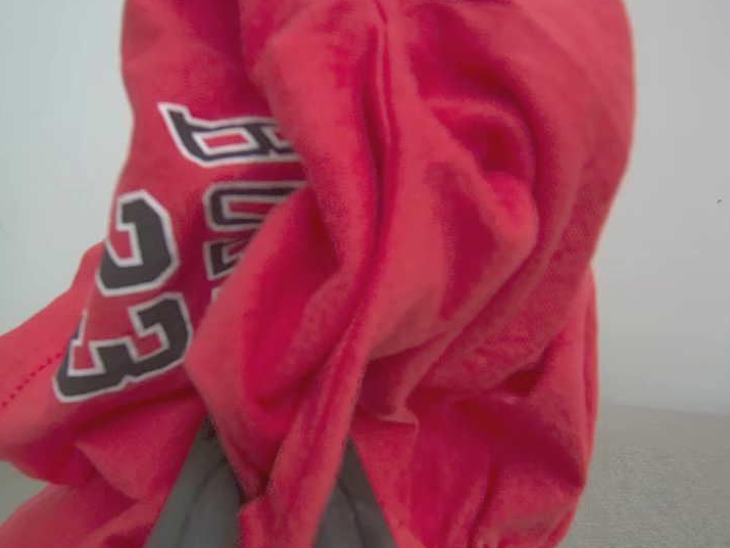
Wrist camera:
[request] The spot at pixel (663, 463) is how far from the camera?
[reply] Around 43.1 centimeters
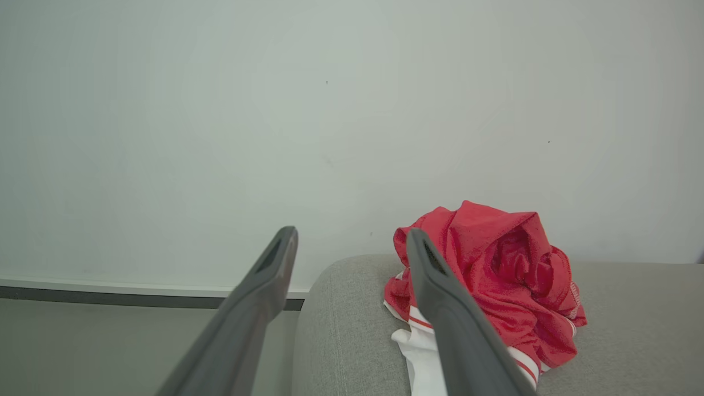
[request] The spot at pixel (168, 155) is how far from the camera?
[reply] Around 58.3 centimeters
